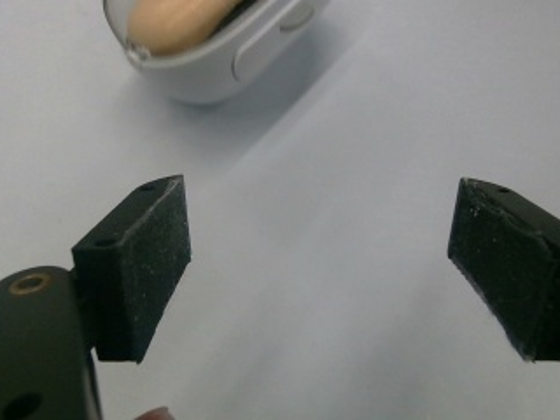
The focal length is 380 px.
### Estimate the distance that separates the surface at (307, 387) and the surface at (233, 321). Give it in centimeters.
My estimate is 4.8 centimeters.

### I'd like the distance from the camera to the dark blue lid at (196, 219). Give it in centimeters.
I don't see the dark blue lid anywhere in the frame.

